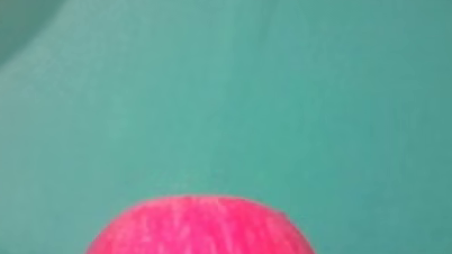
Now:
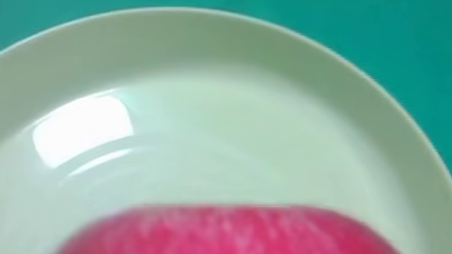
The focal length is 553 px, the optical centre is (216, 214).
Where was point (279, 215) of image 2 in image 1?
moved
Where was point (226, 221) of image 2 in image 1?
moved
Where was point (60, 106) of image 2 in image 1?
out of view
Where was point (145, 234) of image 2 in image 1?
moved
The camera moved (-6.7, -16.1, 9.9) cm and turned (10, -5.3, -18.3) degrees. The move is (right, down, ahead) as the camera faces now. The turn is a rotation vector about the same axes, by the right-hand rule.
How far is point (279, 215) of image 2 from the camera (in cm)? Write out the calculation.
Match in image 1: it moved, so can't triangulate
Depth by eye ≈ 8.1 cm
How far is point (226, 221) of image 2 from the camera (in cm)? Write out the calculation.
Match in image 1: it moved, so can't triangulate
Depth by eye ≈ 7.8 cm
